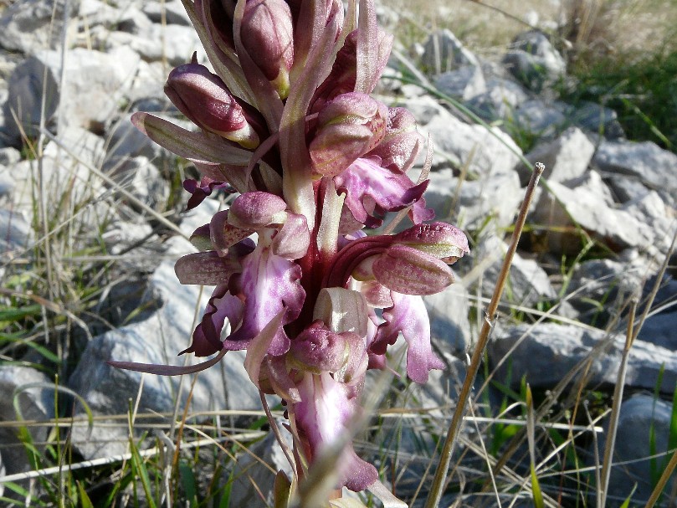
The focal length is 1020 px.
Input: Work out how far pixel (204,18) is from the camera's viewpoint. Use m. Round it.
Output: approx. 0.15 m
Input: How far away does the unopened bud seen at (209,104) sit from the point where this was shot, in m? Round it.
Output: approx. 0.14 m
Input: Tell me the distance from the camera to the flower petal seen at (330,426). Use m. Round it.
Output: approx. 0.15 m
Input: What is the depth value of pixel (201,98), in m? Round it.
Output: approx. 0.14 m
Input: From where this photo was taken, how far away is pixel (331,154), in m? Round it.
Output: approx. 0.14 m
